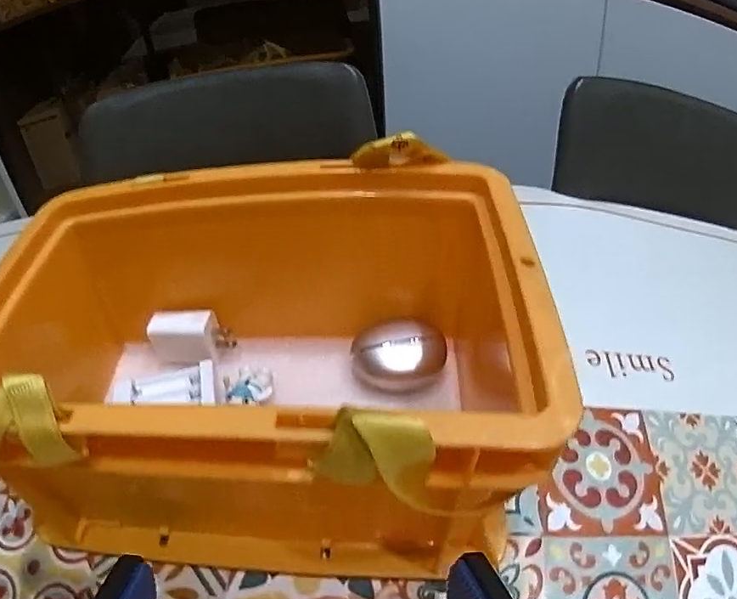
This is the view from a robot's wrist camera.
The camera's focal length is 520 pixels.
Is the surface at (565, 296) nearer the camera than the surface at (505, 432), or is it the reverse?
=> The surface at (505, 432)
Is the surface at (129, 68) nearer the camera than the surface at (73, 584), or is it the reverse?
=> The surface at (73, 584)
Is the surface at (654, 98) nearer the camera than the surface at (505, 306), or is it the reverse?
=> The surface at (505, 306)
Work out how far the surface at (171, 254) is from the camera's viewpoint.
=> 0.328 m
